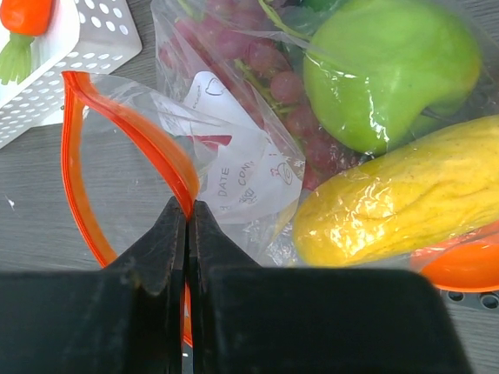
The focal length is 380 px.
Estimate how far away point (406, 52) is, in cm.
16.8
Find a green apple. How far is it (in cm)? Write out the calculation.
Pixel: (394, 60)
Endpoints: (311, 101), (468, 30)
Apparent size = sqrt((468 - 311)^2 + (101 - 30)^2) = 172 px
Physical size: about 7.6 cm
Distance = focal length * physical size / apparent size = 380 * 7.6 / 172 = 16.8 cm
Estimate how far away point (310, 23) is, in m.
0.185
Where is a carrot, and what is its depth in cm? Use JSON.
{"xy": [25, 10], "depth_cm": 33.9}
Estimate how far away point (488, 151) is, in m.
0.157
